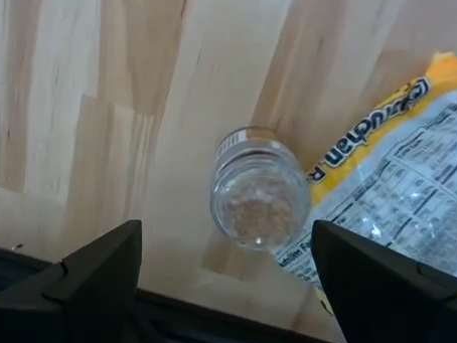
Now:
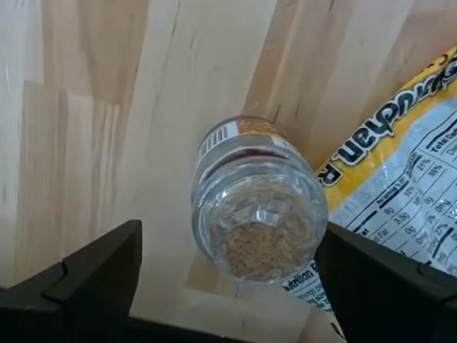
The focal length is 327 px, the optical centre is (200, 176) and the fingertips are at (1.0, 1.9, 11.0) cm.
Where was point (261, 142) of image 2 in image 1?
[263, 145]
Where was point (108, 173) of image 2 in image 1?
[141, 168]
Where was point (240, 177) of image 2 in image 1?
[245, 169]
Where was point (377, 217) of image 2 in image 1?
[353, 208]
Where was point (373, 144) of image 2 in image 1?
[351, 151]
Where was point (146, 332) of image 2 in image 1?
[166, 305]
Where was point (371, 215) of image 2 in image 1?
[349, 206]
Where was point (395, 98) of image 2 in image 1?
[369, 115]
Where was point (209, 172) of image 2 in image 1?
[224, 166]
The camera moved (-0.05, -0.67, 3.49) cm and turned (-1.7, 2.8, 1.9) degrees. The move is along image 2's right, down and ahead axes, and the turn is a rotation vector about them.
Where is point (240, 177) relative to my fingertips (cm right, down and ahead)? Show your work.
Same point in image 1: (245, 169)
Lens distortion: small
Corrected for the turn = (245, 169) rotated by (1.7, -2.8, -1.9) degrees = (228, 158)
Disparity in y = 158 − 177 = -19 px
Pixels from centre = 158 − 176 = -18 px
Depth = (focal length × move down − pixels from centre × move ahead) / disparity = (327 × (-0.67) − (-18) × 3.49) / (-19) = (-219.09 − (-62.82)) / (-19) = -156.27 / (-19) = 8.2 cm
Right of the camera = (x − centre x) × depth / focal length = (240 − 200) × 8.2 / 327 = 1.0 cm
Down from the camera = (y − centre y) × depth / focal length = (177 − 176) × 8.2 / 327 = 0.0 cm
From the fingertips = (right, down, depth) − fingertips = (1.0, 0.0, 8.2) − (1.0, 1.9, 11.0) = (0.0, -1.9, -2.8) cm
Between the fingers? no
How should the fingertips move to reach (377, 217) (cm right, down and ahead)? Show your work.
Same point in image 1: (353, 208)
Lens distortion: small
Corrected for the turn = (353, 208) rotated by (1.7, -2.8, -1.9) degrees = (334, 193)
Disparity in x = 334 − 377 = -43 px
Pixels from centre = 334 − 200 = 134 px
Depth = (focal length × move right − pixels from centre × move ahead) / disparity = (327 × (-0.05) − 134 × 3.49) / (-43) = (-16.35 − 467.66) / (-43) = -484.01 / (-43) = 11.3 cm
Right of the camera = (x − centre x) × depth / focal length = (377 − 200) × 11.3 / 327 = 6.1 cm
Down from the camera = (y − centre y) × depth / focal length = (217 − 176) × 11.3 / 327 = 1.4 cm
From the fingertips = (right, down, depth) − fingertips = (6.1, 1.4, 11.3) − (1.0, 1.9, 11.0) = (5.1, -0.5, 0.3) cm
Between the fingers? no
